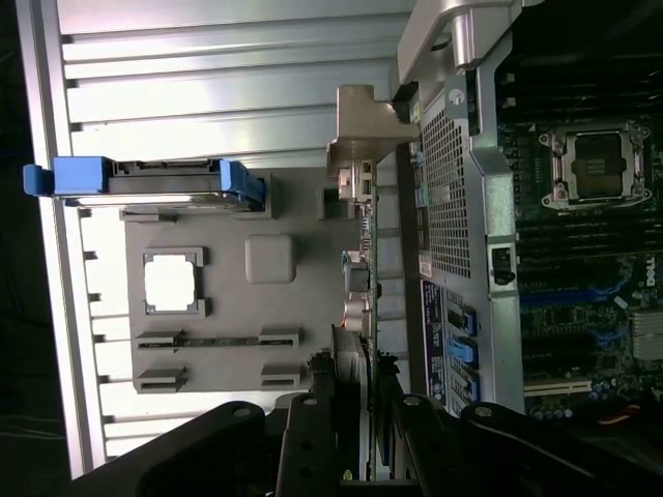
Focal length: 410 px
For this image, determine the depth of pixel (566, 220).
366 mm

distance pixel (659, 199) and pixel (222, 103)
411 mm

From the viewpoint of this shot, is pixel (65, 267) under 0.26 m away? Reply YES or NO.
NO

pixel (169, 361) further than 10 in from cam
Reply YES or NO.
YES

